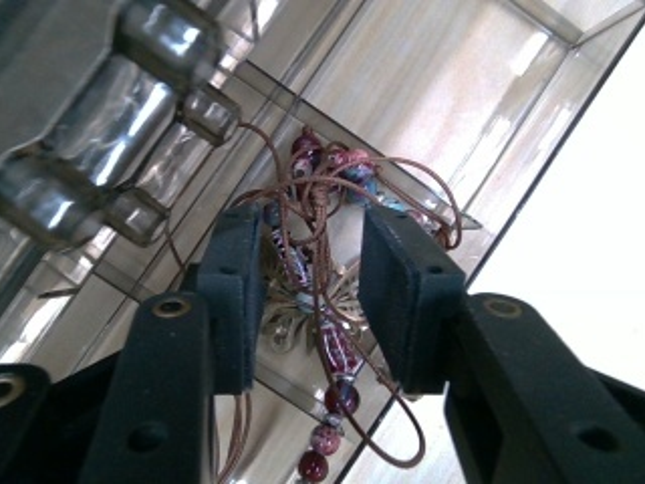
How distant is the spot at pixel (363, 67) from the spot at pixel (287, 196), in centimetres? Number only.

5.2

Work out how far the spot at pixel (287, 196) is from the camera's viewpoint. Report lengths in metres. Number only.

0.132

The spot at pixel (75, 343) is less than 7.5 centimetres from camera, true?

no

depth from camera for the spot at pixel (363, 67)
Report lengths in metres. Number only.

0.145

